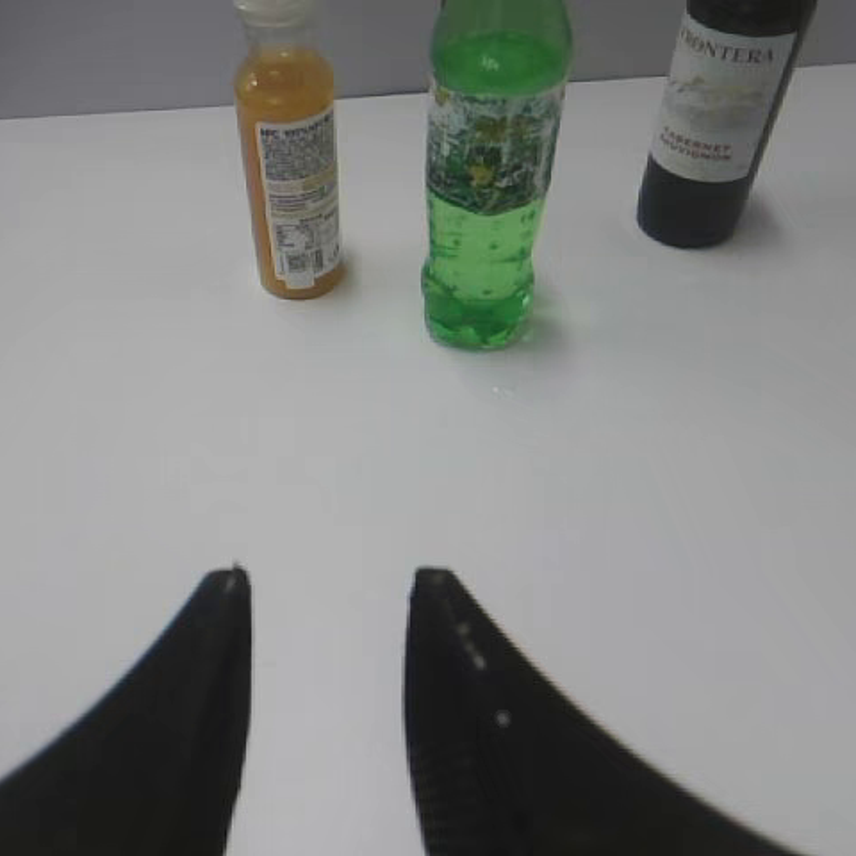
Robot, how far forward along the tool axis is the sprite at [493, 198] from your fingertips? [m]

0.300 meters

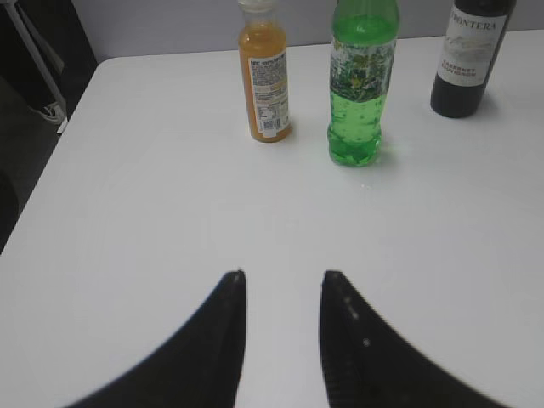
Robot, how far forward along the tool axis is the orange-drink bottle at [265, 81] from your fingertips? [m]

0.360 meters

